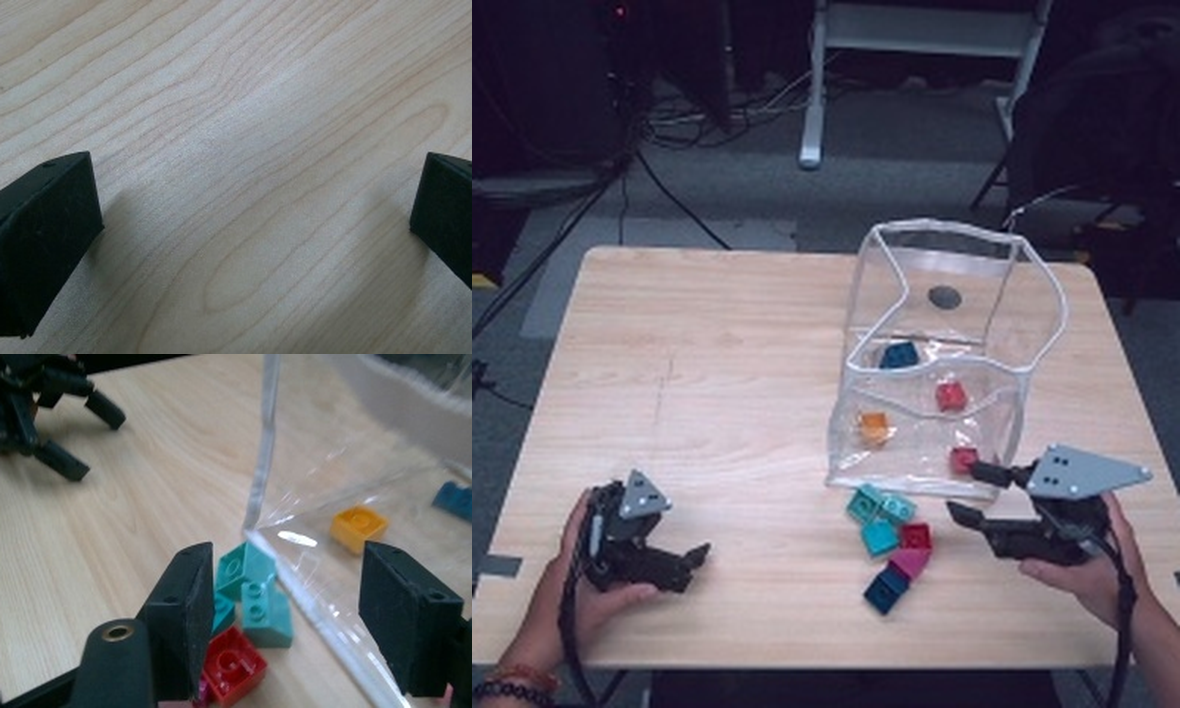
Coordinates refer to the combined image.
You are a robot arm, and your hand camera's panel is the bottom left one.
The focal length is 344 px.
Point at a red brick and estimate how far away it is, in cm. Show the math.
Location: (233, 664)
Edge pixels: (208, 685), (252, 647)
Apparent size = sqrt((252 - 208)^2 + (685 - 647)^2) = 58 px
True size: about 3.1 cm
Depth = focal length * true size / apparent size = 344 * 3.1 / 58 = 18.4 cm
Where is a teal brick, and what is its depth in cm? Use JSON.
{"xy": [269, 612], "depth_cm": 20.5}
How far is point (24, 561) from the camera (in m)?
0.256
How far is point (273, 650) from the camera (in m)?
0.220
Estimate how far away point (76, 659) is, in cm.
20.9
